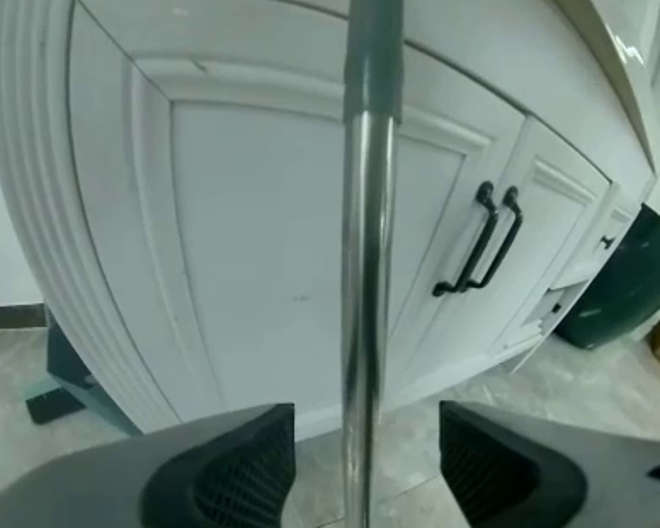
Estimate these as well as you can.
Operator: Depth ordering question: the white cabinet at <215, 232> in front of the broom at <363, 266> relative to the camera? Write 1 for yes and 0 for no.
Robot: 0
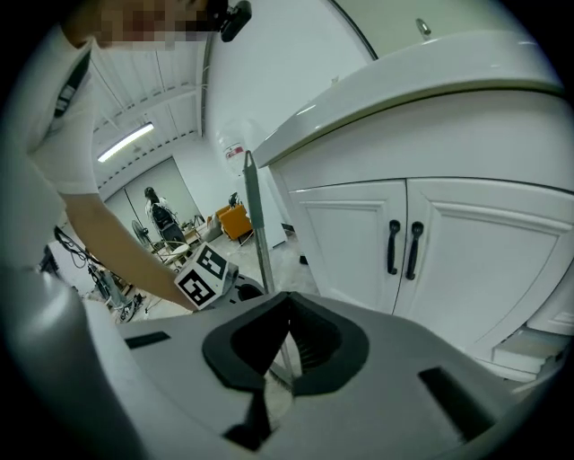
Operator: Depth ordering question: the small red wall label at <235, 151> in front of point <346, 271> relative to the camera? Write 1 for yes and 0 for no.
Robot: 0
